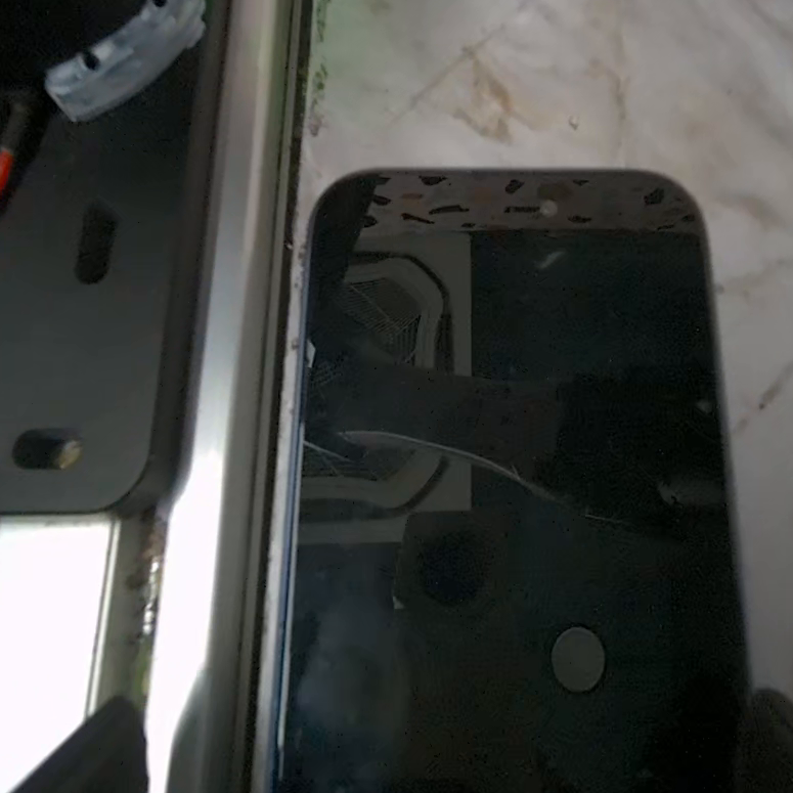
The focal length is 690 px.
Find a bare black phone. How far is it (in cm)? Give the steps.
Location: (513, 525)
Endpoints: (295, 562), (735, 562)
Span in the image = 735 - 295 = 440 px
Physical span ≈ 6.8 cm
Distance = focal length × physical span / span in the image = 690 × 6.8 / 440 = 10.7 cm
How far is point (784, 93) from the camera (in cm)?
14.2
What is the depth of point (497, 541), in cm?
10.8
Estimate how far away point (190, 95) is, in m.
0.131
